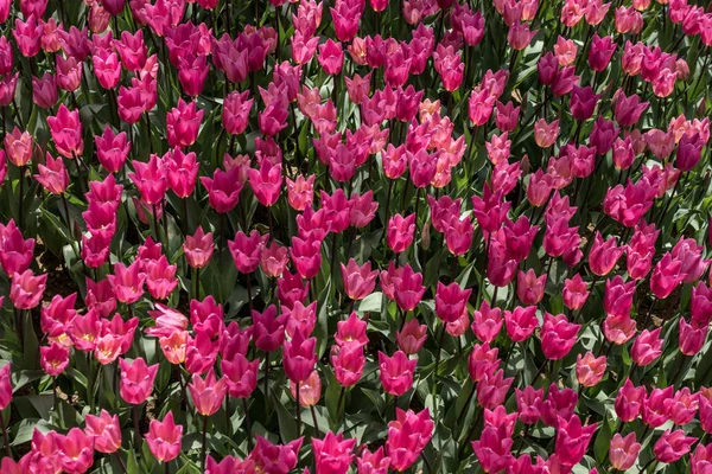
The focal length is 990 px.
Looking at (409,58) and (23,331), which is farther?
(409,58)

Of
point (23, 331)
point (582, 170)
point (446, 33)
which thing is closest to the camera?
point (23, 331)

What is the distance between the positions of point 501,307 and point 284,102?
106 centimetres

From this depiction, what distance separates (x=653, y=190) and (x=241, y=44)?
163cm

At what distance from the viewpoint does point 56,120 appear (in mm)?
3254

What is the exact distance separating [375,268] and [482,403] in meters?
1.19

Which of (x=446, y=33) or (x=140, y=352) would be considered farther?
(x=446, y=33)

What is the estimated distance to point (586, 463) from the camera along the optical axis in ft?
9.71

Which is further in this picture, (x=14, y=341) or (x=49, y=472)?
(x=14, y=341)

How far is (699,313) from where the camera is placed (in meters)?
2.91

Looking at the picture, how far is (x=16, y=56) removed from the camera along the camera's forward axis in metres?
4.23

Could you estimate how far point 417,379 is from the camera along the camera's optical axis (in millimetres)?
3100

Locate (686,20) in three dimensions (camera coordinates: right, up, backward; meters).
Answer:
(1.46, 0.96, -4.37)

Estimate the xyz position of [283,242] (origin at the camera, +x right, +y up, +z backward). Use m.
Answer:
(-0.28, -0.02, -3.75)

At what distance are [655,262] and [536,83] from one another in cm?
117

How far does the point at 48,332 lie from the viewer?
103 inches

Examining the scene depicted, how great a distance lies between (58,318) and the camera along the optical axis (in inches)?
104

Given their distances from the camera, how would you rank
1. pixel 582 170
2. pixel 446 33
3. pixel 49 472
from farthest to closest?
pixel 446 33
pixel 582 170
pixel 49 472

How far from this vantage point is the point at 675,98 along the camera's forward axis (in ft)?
14.7

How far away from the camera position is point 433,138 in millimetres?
3531

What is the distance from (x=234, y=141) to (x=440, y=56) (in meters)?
0.91

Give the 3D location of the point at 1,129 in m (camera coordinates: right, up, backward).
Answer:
(-1.38, 0.42, -3.86)

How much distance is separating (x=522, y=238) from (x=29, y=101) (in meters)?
2.19
